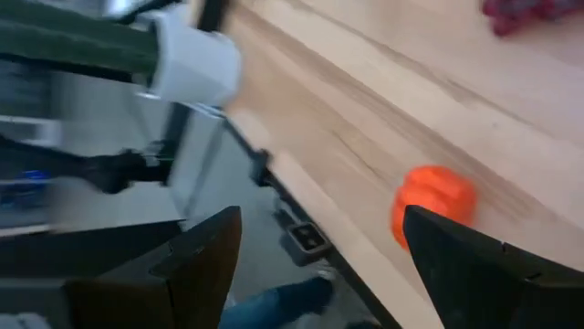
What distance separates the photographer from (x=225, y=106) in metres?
0.556

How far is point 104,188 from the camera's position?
2.094 ft

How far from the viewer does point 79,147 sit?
5287 millimetres

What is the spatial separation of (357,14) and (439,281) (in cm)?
34.4

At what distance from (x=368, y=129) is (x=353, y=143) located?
2.5 centimetres

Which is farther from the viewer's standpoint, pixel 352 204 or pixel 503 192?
pixel 352 204

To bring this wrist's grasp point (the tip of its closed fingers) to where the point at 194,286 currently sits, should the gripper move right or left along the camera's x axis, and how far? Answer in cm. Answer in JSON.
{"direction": "left", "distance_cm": 3.4}

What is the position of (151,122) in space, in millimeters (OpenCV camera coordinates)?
(-1428, -449, 2969)

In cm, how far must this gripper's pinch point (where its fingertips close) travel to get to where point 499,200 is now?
21.9

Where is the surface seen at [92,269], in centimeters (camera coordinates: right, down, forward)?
(-124.7, 63.8, 181.4)

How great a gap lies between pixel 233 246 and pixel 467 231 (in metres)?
0.069

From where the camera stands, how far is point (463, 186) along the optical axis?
226mm

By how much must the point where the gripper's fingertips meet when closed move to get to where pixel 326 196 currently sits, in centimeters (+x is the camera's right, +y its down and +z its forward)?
(3.3, 2.0, 27.7)

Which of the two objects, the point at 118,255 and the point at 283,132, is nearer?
the point at 283,132

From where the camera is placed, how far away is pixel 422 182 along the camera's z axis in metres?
0.236

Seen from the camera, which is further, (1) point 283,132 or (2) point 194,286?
(1) point 283,132

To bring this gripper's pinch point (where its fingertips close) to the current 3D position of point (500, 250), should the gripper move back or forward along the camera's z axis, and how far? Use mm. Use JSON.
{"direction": "back", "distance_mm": 41}

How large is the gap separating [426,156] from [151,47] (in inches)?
16.05

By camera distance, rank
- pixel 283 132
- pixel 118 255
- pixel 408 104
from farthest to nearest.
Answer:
pixel 118 255 → pixel 283 132 → pixel 408 104

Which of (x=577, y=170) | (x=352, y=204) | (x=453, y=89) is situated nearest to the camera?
(x=577, y=170)

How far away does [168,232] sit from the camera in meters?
2.423

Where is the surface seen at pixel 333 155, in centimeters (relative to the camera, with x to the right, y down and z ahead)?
(5.2, -1.4, 37.7)

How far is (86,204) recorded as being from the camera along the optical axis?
4670mm

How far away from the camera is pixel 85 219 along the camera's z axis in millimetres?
4482

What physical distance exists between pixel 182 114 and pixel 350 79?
0.435 metres

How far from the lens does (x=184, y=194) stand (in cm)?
251.0

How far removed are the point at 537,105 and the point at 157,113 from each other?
306.5cm
